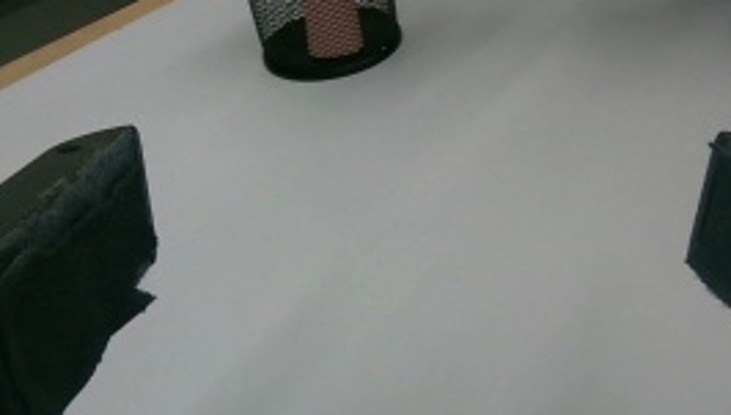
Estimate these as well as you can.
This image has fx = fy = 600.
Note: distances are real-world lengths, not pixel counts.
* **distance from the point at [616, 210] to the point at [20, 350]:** 19.7cm
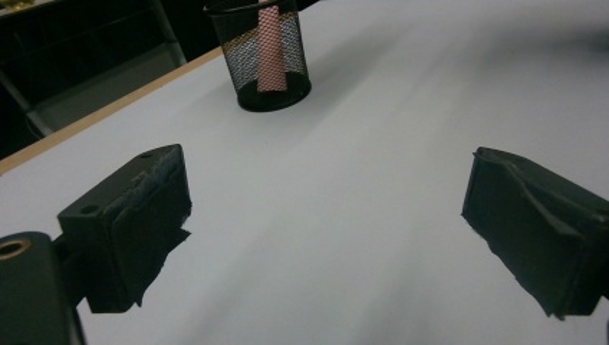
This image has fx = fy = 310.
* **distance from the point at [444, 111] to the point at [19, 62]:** 170.3cm
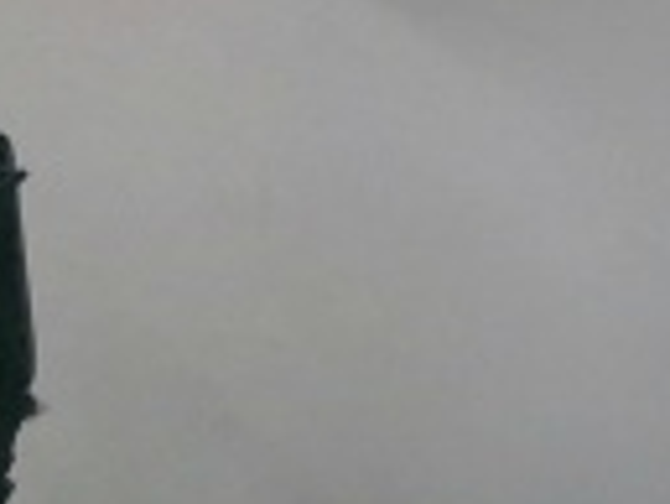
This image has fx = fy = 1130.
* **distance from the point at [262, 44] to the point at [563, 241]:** 6.4cm
